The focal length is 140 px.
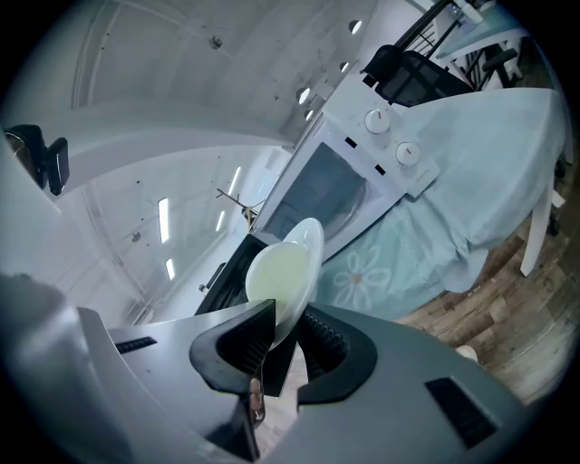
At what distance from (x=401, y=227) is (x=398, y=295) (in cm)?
13.3

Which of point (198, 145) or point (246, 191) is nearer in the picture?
point (198, 145)

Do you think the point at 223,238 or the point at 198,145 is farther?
the point at 223,238

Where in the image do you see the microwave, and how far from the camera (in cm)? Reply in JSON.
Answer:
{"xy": [339, 187], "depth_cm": 27.9}

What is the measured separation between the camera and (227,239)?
574.4 centimetres

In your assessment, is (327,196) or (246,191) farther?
(246,191)

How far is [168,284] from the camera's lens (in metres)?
3.698

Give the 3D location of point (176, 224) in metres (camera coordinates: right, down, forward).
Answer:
(-3.261, -0.210, 3.354)

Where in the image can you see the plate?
(282, 276)

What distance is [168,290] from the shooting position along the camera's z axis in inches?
146.66

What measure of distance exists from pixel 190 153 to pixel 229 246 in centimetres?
389.0

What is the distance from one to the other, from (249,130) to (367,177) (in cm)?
305.3

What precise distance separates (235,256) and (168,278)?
5.424 metres

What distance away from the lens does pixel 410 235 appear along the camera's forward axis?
202 mm

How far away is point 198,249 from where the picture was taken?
4871mm

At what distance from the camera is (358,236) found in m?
0.345

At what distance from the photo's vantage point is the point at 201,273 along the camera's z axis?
452.8cm

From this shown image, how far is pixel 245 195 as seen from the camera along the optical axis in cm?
557.9

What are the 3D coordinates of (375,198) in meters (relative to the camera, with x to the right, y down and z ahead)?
(0.196, -0.075, 0.271)

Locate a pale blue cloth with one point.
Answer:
(453, 172)
